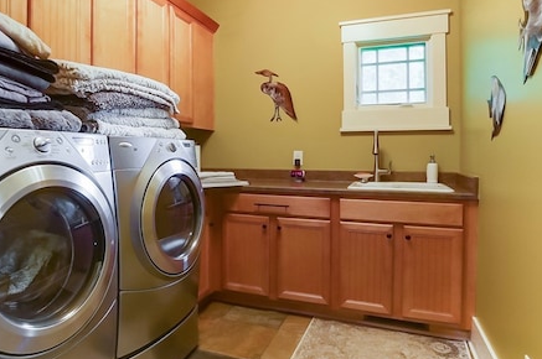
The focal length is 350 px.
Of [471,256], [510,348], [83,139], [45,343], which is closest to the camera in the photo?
[45,343]

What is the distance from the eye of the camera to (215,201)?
7.76ft

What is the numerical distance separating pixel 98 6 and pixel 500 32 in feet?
6.36

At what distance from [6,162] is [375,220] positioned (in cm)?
184

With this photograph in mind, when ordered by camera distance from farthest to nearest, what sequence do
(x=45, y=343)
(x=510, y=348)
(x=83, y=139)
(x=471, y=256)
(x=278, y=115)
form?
(x=278, y=115), (x=471, y=256), (x=510, y=348), (x=83, y=139), (x=45, y=343)

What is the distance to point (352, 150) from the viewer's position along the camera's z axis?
272 cm

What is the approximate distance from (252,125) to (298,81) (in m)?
0.51

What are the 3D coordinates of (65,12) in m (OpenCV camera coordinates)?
(-1.02, -0.83, 1.59)

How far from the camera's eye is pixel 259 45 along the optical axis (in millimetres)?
2860

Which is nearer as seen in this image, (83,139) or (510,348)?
(83,139)

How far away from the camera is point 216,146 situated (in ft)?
9.89

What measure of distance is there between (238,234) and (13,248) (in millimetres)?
1557

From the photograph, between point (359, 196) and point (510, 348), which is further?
point (359, 196)

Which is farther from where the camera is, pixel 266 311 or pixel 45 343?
pixel 266 311

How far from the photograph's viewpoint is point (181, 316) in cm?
169

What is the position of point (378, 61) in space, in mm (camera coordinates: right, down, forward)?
(796, -899, 2720)

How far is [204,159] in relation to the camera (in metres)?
3.08

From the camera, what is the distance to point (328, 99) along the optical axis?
9.01 feet

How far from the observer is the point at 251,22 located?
286 cm

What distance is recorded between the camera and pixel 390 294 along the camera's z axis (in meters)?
2.14

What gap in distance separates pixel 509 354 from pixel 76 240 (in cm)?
166

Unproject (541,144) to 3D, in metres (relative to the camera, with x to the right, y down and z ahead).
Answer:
(0.84, -0.12, 1.21)

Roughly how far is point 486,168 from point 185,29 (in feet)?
6.99
